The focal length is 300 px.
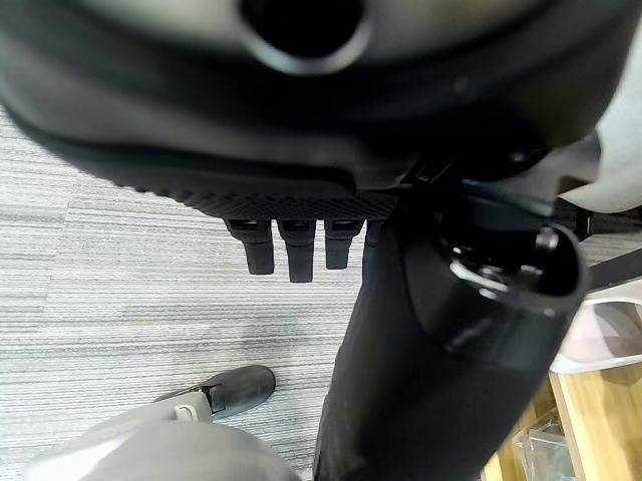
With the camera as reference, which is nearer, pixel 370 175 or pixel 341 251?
pixel 370 175

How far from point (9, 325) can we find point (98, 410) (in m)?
0.202

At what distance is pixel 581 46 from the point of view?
0.043m

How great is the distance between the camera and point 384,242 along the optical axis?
0.066 meters

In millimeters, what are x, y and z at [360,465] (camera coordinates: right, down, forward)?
(6, 54, 78)

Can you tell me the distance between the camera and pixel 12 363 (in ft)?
1.572

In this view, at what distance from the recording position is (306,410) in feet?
1.814

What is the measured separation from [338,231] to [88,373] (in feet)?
1.952

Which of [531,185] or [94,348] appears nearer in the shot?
[531,185]

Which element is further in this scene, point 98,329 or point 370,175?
point 98,329

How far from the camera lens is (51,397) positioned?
1.584ft

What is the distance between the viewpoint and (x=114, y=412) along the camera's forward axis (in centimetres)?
49.6

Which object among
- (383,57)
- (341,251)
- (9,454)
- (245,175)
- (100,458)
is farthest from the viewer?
(9,454)

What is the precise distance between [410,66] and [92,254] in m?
0.654

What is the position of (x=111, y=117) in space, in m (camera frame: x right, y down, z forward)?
(-0.038, -0.023, 0.051)

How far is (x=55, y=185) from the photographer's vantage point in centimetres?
53.9

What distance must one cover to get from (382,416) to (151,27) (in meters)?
0.078

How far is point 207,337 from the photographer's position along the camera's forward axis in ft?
1.780

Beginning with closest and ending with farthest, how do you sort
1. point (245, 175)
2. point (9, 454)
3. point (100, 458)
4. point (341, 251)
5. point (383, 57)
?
point (383, 57) < point (245, 175) < point (341, 251) < point (100, 458) < point (9, 454)

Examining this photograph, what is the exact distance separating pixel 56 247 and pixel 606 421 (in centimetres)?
84.1

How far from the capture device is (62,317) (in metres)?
0.507

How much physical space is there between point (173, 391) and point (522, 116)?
616 mm

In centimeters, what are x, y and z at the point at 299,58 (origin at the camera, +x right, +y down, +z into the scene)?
(-0.5, -2.9, 4.5)
